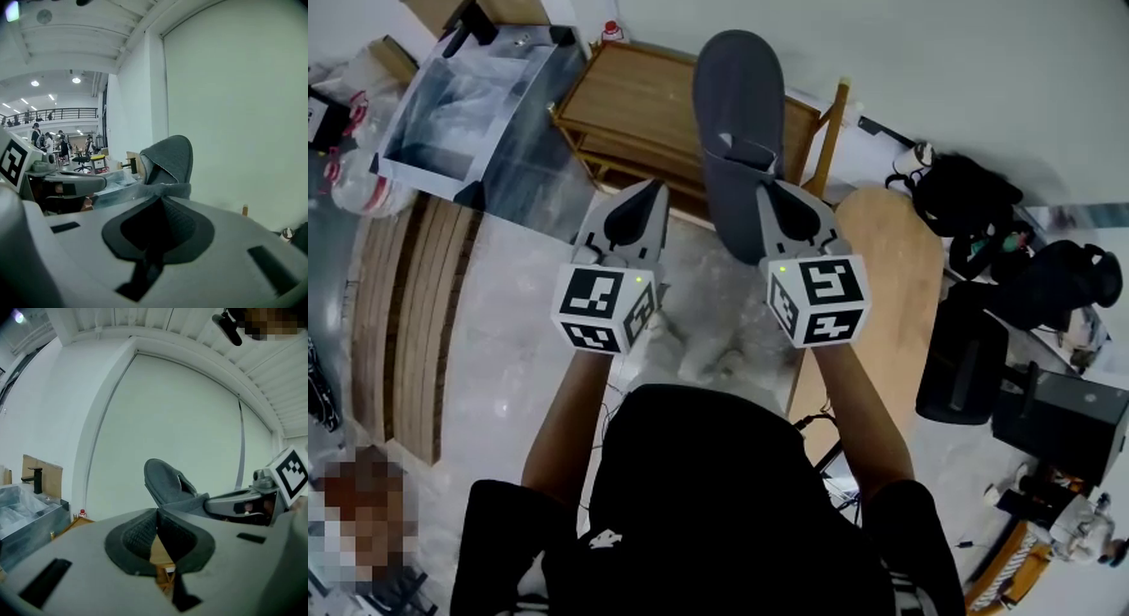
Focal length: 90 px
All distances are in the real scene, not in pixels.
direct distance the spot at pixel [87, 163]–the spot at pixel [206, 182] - 3572 mm.
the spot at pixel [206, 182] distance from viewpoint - 598 mm.
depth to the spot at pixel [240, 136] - 391 mm.
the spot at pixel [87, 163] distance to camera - 2873 mm.
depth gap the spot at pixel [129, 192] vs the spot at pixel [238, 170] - 264 mm.
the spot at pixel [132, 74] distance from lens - 1007 mm.
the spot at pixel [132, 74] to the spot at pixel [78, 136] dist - 6326 mm.
